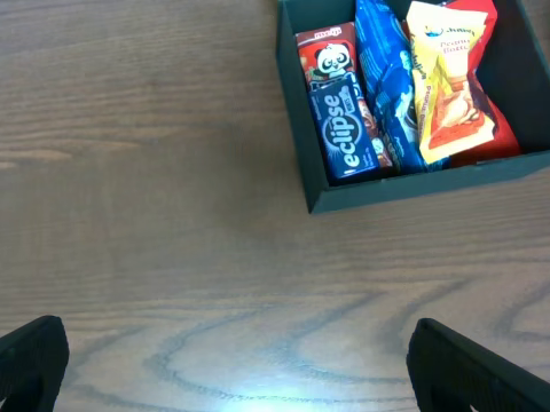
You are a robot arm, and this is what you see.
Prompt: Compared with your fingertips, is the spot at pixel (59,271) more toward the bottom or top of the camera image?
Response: top

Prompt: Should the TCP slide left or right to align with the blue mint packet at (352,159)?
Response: right

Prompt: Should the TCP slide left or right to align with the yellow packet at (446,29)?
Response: right

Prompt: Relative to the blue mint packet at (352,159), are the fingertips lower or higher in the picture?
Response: lower

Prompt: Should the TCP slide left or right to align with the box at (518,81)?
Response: right

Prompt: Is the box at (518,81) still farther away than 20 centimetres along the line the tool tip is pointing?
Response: yes

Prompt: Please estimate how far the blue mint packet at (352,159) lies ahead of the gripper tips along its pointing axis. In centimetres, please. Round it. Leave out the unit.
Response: 21

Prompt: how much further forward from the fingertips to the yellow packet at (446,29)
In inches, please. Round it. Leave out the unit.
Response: 10

